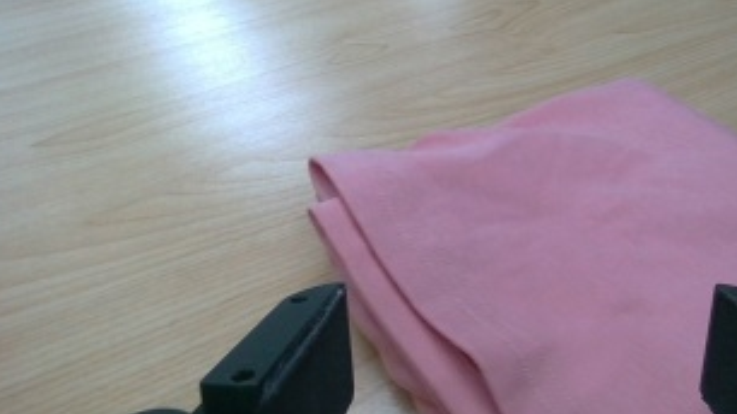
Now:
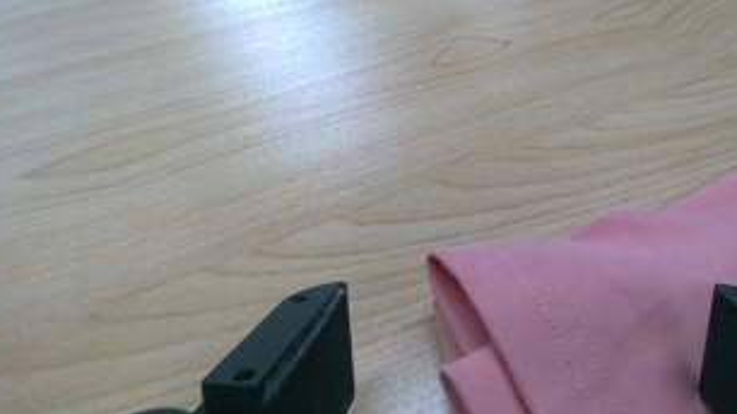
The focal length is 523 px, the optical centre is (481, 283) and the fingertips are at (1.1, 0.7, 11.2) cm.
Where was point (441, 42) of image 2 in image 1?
[336, 48]
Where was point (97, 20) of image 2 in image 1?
[79, 46]
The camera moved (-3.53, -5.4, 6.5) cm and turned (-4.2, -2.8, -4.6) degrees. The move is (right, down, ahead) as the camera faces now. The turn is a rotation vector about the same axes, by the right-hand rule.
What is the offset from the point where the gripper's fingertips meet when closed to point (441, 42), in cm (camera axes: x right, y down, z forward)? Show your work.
In image 1: (336, 48)
Lens distortion: small
Without the rotation = (336, 48) rotated by (4.2, 2.8, 4.6) degrees = (380, -7)
Parallax in x = 380 - 441 = -61 px
Pixels from centre = 380 - 481 = -101 px
Depth = (focal length · move right - pixels from centre · move ahead) / parallax = (523 · (-3.53) - (-101) · 6.5) / (-61) = (-1846.19 - (-656.5)) / (-61) = -1189.69 / (-61) = 19.5 cm
Right of the camera = (x - centre x) · depth / focal length = (441 - 481) · 19.5 / 523 = -1.5 cm
Down from the camera = (y - centre y) · depth / focal length = (42 - 283) · 19.5 / 523 = -9.0 cm
Offset = (right, down, depth) - fingertips = (-1.5, -9.0, 19.5) - (1.1, 0.7, 11.2) = (-2.6, -9.7, 8.3) cm
Between the fingers? no
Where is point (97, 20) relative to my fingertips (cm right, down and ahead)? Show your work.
In image 1: (79, 46)
Lens distortion: small
Without the rotation = (79, 46) rotated by (4.2, 2.8, 4.6) degrees = (125, -24)
Parallax in y = -24 - 20 = -44 px
Pixels from centre = -24 - 283 = -307 px
Depth = (focal length · move down - pixels from centre · move ahead) / parallax = (523 · (-5.4) - (-307) · 6.5) / (-44) = (-2824.2 - (-1995.5)) / (-44) = -828.7 / (-44) = 18.8 cm
Right of the camera ≈ -13.9 cm
Down from the camera ≈ -9.6 cm
Offset = (right, down, depth) - fingertips = (-13.9, -9.6, 18.8) - (1.1, 0.7, 11.2) = (-15.0, -10.3, 7.6) cm
Between the fingers? no
